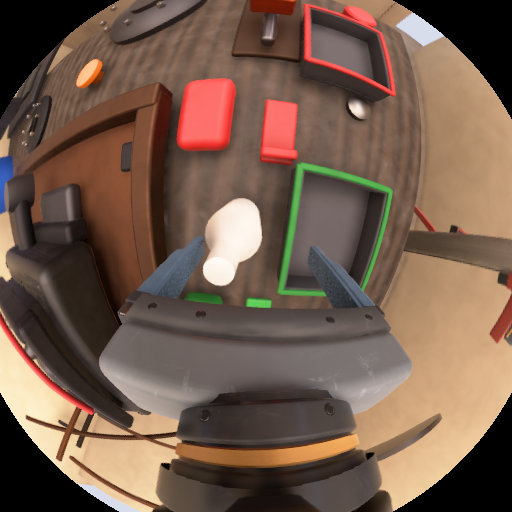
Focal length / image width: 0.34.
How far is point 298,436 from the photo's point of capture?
0.89 inches

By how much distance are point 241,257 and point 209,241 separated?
0.04m

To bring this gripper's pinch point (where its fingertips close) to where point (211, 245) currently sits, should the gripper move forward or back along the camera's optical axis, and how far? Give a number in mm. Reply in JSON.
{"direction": "back", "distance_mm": 41}

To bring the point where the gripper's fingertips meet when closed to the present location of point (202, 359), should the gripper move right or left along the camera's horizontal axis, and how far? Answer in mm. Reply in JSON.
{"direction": "left", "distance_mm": 19}

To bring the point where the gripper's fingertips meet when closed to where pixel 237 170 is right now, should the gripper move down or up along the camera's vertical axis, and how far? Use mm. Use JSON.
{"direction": "up", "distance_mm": 150}

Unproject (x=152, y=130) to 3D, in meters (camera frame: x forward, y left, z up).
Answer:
(0.187, 0.159, 0.193)

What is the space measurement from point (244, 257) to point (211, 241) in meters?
0.04

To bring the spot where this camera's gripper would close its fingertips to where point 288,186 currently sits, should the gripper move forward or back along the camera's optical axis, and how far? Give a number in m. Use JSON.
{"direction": "forward", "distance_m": 0.097}

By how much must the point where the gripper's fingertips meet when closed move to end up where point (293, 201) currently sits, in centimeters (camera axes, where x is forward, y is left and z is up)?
(4.0, -5.5, 7.4)

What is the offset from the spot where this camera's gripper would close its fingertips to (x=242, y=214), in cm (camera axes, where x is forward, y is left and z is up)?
(-1.9, 1.6, 3.9)

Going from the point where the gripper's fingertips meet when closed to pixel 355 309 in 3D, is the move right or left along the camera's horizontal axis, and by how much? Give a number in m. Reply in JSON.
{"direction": "right", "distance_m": 0.052}

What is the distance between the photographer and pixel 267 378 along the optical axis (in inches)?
1.76

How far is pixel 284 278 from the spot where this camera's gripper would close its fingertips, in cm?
11.4

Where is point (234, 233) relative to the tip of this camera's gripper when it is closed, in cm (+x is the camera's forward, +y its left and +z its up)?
(-4.4, 2.2, 1.4)

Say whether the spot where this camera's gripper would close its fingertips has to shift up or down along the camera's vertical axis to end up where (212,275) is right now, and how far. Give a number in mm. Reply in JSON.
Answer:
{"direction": "down", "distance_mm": 22}

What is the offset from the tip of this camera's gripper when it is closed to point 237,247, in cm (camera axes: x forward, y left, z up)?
(-5.5, 1.7, 0.0)

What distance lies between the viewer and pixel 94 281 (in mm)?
265

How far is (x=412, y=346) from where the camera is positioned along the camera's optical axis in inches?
37.12

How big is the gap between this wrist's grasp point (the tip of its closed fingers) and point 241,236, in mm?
45

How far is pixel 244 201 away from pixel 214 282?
17.9cm
